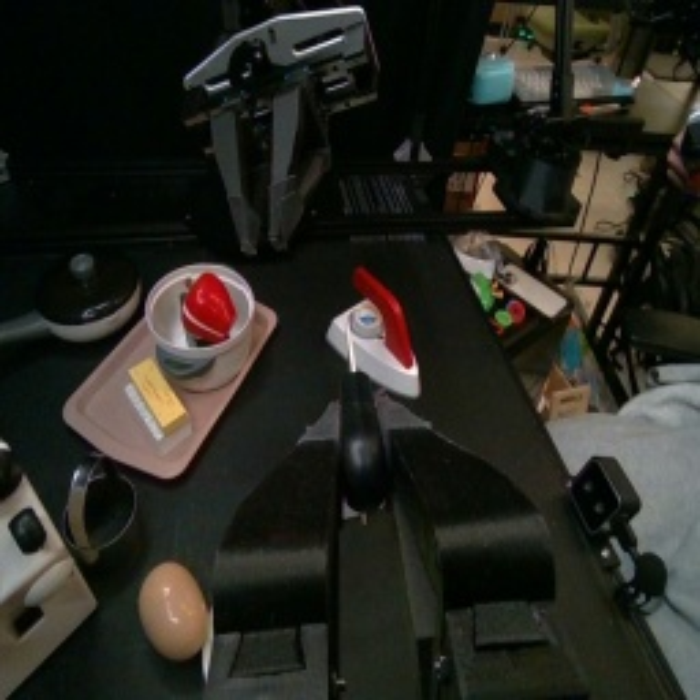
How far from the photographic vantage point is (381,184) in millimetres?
770

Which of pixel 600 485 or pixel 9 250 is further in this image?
pixel 9 250

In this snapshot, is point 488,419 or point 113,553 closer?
point 113,553

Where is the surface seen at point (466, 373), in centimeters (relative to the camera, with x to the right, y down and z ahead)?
(14.2, 1.8, 53.2)

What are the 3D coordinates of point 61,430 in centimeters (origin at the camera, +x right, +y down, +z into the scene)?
(-29.6, 5.9, 43.3)

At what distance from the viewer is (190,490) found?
408 mm

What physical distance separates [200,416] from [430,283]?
352mm

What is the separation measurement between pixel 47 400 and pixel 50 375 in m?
0.028

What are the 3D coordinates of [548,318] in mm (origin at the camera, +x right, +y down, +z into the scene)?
(341, -46, 741)

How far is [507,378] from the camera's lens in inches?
21.02

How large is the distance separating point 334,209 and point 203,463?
1.319 ft

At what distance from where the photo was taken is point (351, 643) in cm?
34.4

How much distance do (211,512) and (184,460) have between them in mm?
49

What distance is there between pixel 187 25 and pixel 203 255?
26.3cm

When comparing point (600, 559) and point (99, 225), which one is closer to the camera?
point (600, 559)

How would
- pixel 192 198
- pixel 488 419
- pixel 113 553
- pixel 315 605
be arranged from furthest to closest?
pixel 192 198 > pixel 488 419 > pixel 113 553 > pixel 315 605

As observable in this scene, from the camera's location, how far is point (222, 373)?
0.466 m

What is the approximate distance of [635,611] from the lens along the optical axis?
0.382 m

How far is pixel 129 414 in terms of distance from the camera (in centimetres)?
44.9

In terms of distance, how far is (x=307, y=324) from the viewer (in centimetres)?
55.5

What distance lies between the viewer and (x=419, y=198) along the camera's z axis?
75.6 cm

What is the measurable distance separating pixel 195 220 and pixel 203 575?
1.367 feet

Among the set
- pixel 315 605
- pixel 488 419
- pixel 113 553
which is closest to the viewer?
pixel 315 605
